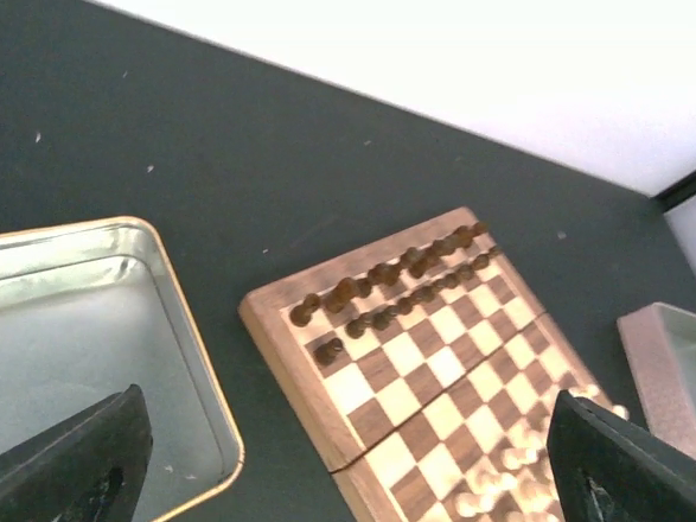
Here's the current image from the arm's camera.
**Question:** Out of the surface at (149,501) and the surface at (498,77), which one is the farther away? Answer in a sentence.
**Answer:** Given the surface at (149,501) and the surface at (498,77), the farther one from the lens is the surface at (498,77).

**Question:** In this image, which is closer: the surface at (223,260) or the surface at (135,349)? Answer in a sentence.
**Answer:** Of the two, the surface at (223,260) and the surface at (135,349), the one nearest the camera is the surface at (135,349).

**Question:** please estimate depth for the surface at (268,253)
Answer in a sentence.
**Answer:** Seen from the camera, the surface at (268,253) lies at a depth of 41.0 cm.

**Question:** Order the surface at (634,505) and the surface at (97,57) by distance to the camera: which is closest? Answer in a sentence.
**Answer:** Between the surface at (634,505) and the surface at (97,57), the one more in the foreground is the surface at (634,505).

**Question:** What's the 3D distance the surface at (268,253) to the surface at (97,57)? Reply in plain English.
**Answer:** Straight-line distance, the surface at (268,253) to the surface at (97,57): 25.4 cm.

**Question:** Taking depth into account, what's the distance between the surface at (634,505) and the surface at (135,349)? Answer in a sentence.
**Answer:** The straight-line distance between the surface at (634,505) and the surface at (135,349) is 31.6 cm.

